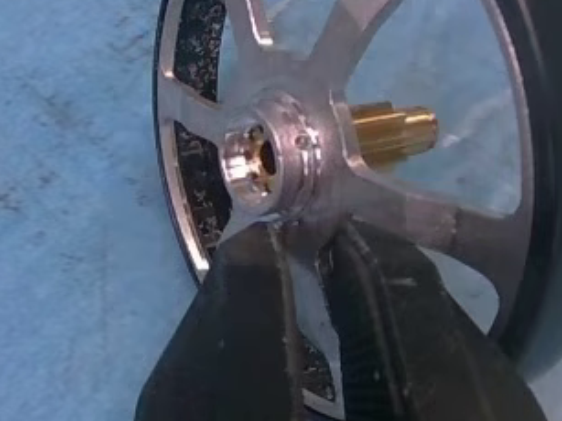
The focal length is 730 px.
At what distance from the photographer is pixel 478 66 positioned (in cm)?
15.4

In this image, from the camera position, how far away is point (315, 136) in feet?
0.366

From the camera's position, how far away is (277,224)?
0.381 ft

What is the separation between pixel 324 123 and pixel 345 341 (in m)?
0.039

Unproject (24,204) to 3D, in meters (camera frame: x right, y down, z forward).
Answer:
(-0.057, -0.001, 0.156)

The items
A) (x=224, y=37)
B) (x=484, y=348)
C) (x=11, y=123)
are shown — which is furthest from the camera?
(x=11, y=123)

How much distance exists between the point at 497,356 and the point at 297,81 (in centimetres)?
5.8

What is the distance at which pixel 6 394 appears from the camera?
0.455 ft

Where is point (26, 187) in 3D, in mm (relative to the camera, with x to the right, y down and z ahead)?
(-57, -5, 158)

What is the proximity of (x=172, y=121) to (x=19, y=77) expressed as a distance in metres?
0.051

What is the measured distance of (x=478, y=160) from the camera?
0.477 feet

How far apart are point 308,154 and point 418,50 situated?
60 mm

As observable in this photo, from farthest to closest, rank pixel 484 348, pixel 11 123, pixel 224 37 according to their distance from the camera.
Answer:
pixel 11 123, pixel 224 37, pixel 484 348

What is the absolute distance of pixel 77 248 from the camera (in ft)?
0.493

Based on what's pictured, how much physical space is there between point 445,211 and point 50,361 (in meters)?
0.086

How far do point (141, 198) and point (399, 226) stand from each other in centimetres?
6.9

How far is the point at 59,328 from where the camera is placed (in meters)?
0.143

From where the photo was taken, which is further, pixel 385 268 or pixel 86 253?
pixel 86 253

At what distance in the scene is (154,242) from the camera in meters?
0.148

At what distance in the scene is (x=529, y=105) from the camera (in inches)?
3.17

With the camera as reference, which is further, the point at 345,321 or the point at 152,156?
the point at 152,156

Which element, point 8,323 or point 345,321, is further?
point 8,323

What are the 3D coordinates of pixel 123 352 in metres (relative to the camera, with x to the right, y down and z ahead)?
(-0.031, 0.028, 0.139)
